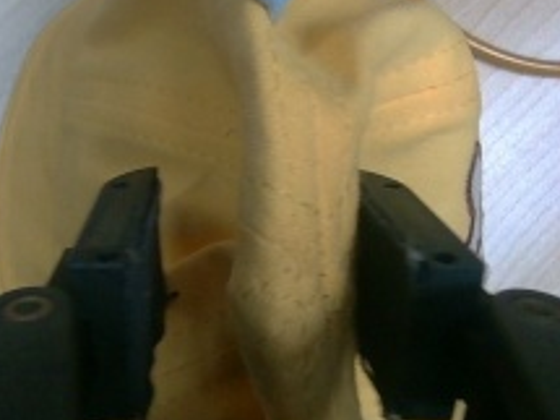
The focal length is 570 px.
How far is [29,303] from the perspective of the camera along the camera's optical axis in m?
0.070

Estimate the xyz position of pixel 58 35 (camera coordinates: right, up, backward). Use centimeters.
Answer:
(-7.6, 6.0, -18.6)

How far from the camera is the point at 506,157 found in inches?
8.79

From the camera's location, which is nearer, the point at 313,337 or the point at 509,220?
the point at 313,337

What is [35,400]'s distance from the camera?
0.181 ft

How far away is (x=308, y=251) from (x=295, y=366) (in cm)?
1.7

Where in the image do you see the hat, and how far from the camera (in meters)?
(272, 277), 0.083 meters

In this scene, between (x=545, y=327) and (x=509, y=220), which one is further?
(x=509, y=220)

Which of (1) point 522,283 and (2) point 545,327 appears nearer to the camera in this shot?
(2) point 545,327

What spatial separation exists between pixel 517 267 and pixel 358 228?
0.499 feet

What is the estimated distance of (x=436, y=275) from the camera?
0.077m

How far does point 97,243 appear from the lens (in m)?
0.077

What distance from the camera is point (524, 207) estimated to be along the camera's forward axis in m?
0.225

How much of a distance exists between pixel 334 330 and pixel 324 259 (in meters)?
0.011

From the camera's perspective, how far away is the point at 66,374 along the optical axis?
5.9cm

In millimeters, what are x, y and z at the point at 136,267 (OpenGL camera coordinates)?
(-19, -8, -75)

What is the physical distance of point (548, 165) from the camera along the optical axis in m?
0.226

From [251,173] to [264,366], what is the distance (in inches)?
1.12
